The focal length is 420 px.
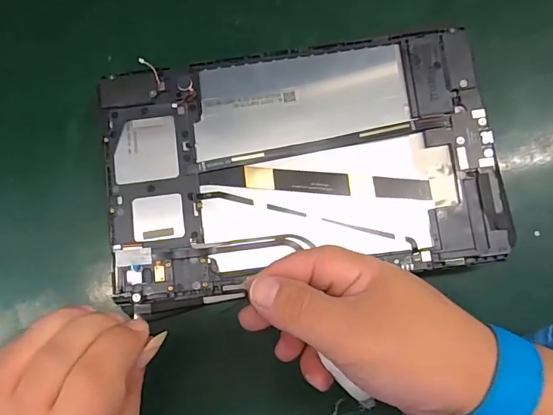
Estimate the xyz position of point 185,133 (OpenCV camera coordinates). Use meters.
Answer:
(-0.059, -0.048, 0.274)

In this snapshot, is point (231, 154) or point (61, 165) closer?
point (231, 154)

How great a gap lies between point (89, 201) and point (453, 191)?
9.57 inches

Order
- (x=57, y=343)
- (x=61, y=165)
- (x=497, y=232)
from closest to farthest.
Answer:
(x=57, y=343)
(x=497, y=232)
(x=61, y=165)

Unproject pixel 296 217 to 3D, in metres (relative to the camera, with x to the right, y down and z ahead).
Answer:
(0.012, 0.006, 0.265)

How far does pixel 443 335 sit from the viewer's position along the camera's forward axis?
176mm

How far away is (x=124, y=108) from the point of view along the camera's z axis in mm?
274

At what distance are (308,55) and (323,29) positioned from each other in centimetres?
5.1

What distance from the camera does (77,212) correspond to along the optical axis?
0.968 ft

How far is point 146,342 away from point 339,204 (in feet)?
0.459

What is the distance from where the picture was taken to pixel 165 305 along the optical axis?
0.850ft

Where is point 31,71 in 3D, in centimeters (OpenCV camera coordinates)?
(-18.0, -9.9, 30.7)

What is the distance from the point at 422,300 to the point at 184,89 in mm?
192

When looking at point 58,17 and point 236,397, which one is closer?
point 236,397

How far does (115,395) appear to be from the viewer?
0.166 meters

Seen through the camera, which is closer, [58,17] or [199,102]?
[199,102]

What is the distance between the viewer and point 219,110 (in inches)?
10.88

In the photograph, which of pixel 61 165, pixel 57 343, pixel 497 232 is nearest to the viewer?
pixel 57 343

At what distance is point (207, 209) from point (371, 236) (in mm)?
102

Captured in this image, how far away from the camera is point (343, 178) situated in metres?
0.268

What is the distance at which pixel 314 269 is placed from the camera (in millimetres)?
200

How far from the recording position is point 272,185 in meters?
0.268

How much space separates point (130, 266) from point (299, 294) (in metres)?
0.124
